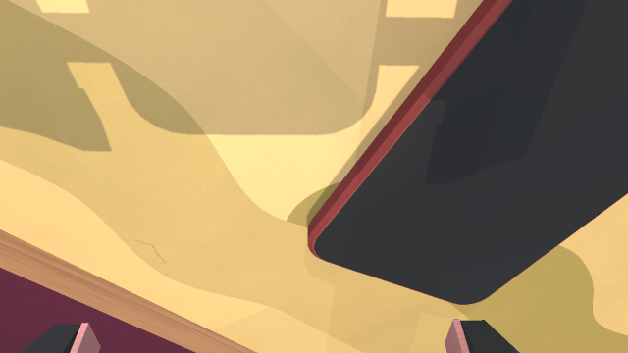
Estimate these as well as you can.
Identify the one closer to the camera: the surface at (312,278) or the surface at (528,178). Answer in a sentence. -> In the depth comparison of the surface at (312,278) and the surface at (528,178), the closer one is the surface at (528,178).
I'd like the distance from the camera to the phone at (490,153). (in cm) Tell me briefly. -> The phone at (490,153) is at a depth of 12.2 cm.
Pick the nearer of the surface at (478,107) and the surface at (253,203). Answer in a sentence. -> When the surface at (478,107) and the surface at (253,203) are compared by distance to the camera, the closer is the surface at (478,107).
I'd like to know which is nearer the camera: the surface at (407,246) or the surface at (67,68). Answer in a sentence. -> Between the surface at (407,246) and the surface at (67,68), the one that comes first in depth is the surface at (67,68).
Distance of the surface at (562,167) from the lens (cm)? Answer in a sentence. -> Looking through the camera, the surface at (562,167) is about 12.6 cm away.
